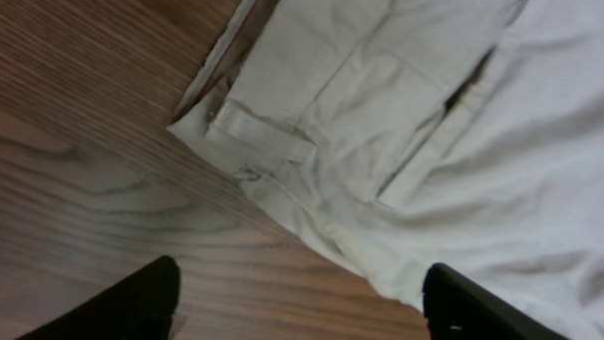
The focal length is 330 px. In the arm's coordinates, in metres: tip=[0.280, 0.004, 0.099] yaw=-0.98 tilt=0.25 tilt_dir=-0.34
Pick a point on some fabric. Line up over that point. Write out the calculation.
Fabric: pixel (410, 183)
Spot straight below the gripper: (271, 180)
Gap right in the image ≈ 0.074 m
Gap up in the image ≈ -0.004 m
Image right, in the arm's axes = (cos(yaw), sin(yaw)) = (cos(-0.98), sin(-0.98)) = (0.557, -0.830)
Image up, in the arm's axes = (-sin(yaw), cos(yaw)) = (0.830, 0.557)
Move = gap right × image right + gap up × image up = 0.074 × (0.557, -0.830) + (-0.004) × (0.830, 0.557) = (0.038, -0.064) m
Target = tip + move = (0.280, 0.004) + (0.038, -0.064) = (0.318, -0.060) m
Length of the move = √(0.038² + (-0.064)²) = 0.074 m
Lined up before moving (within 0.02 m)? 0.074 ≥ 0.02, so no
